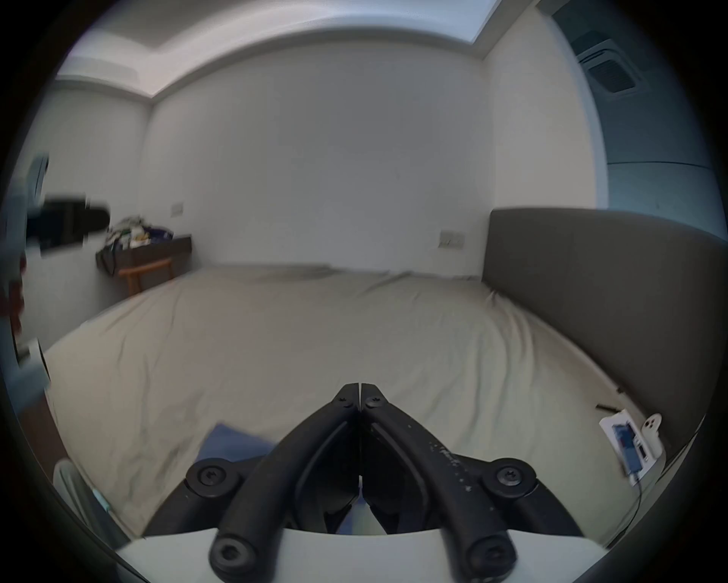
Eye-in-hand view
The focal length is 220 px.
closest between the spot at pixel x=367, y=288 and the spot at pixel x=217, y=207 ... The spot at pixel x=367, y=288
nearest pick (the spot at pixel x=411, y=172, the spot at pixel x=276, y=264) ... The spot at pixel x=411, y=172
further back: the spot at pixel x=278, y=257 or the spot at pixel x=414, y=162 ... The spot at pixel x=278, y=257
